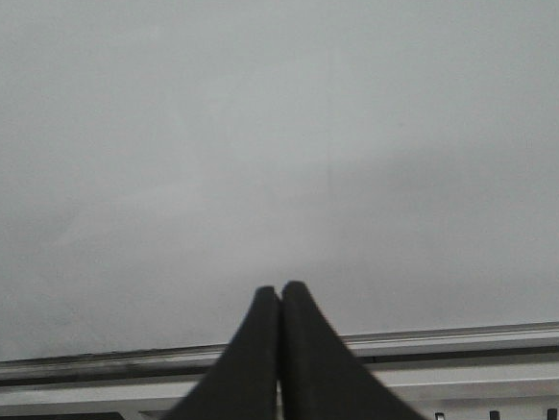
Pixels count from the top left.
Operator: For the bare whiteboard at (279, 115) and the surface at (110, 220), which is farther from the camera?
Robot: the surface at (110, 220)
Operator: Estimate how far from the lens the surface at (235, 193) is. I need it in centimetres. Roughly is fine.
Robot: roughly 26 cm
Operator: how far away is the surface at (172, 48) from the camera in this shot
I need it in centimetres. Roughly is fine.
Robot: roughly 22 cm
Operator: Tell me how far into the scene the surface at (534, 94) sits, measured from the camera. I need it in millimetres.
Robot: roughly 205 mm
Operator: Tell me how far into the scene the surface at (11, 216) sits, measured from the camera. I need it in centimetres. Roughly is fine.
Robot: roughly 30 cm
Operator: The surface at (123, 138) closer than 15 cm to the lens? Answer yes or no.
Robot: no
